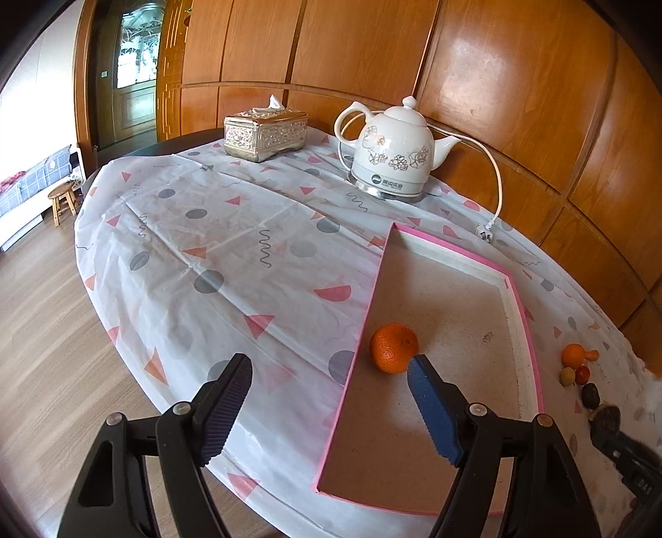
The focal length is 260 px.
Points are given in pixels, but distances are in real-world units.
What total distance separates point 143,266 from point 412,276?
0.303m

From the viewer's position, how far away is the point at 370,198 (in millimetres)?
406

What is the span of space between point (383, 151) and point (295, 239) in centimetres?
23.0

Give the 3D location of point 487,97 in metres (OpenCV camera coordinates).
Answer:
(0.319, -0.385, 0.325)

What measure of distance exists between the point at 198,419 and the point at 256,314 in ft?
0.487

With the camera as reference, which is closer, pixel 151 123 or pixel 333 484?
pixel 333 484

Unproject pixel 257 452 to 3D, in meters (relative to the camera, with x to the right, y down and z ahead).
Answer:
(-0.049, 0.112, 0.141)

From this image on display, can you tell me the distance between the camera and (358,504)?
98mm

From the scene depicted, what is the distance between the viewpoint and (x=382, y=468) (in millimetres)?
138

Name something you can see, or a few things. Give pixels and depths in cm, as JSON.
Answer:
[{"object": "tray", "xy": [518, 315], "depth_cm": 24.2}, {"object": "white floral kettle", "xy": [393, 157], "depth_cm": 37.5}, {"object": "worktop", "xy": [215, 248], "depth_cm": 26.1}, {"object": "silver tissue box", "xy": [265, 135], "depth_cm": 43.6}]

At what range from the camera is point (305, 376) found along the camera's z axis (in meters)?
0.181

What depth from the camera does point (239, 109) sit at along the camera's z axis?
69.6 centimetres

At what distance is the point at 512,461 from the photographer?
5.50 inches

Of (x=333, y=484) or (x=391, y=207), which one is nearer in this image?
(x=333, y=484)

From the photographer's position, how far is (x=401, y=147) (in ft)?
1.192

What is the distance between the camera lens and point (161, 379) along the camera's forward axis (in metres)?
0.172

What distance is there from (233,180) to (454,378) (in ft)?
1.417

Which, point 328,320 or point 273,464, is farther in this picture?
point 328,320
